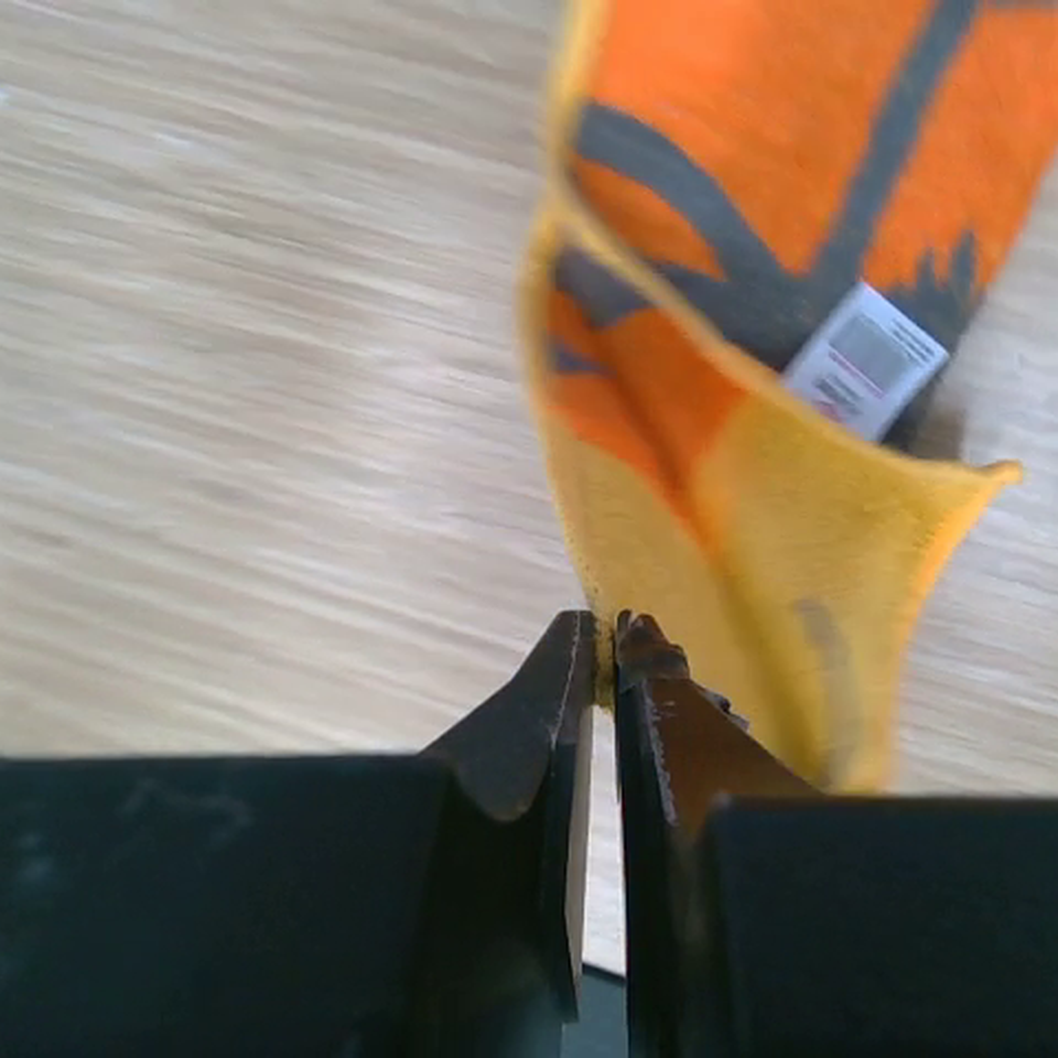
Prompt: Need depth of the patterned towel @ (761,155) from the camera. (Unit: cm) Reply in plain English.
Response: Seen from the camera, the patterned towel @ (761,155) lies at a depth of 22.8 cm.

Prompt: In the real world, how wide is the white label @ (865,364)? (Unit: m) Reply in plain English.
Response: The breadth of the white label @ (865,364) is about 0.032 m.

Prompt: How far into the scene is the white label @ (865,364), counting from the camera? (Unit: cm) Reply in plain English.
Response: The distance from the camera to the white label @ (865,364) is 23.8 cm.

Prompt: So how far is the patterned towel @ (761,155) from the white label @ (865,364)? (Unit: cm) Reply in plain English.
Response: distance from the patterned towel @ (761,155) to the white label @ (865,364) is roughly 6.3 cm

